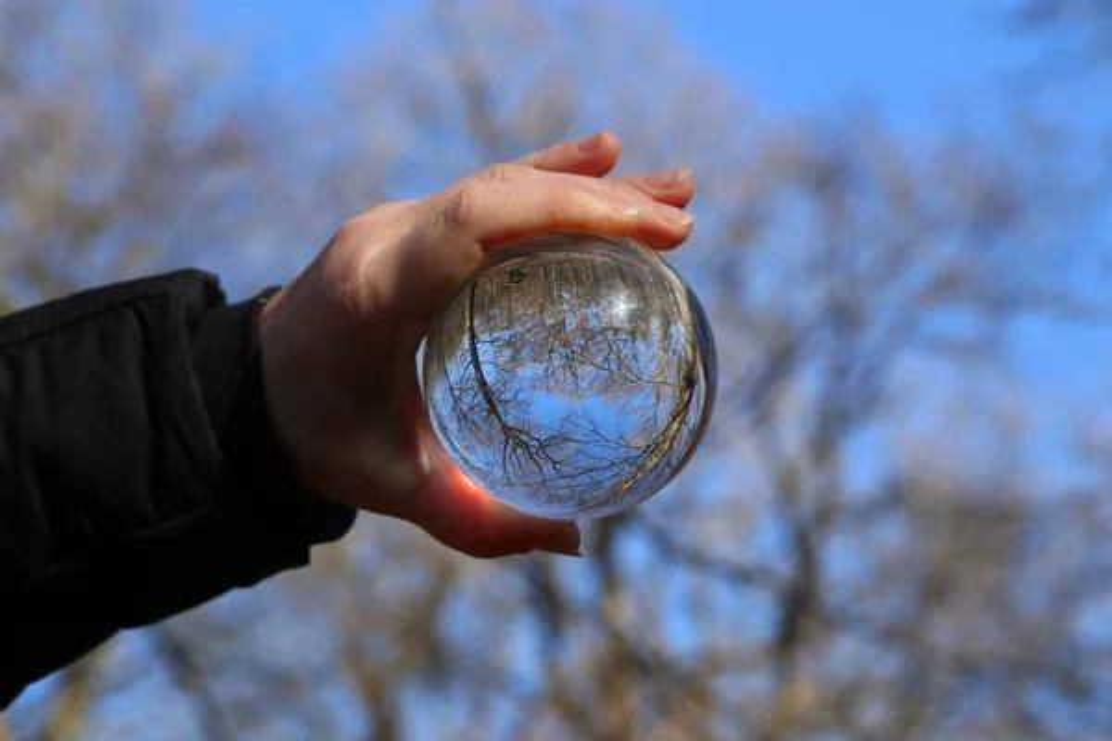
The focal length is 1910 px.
Prompt: Tell me if the crystal ball at (571,375) would slide into a 39 millimeters opening without touching the sides.
A) Yes
B) No
Response: B)

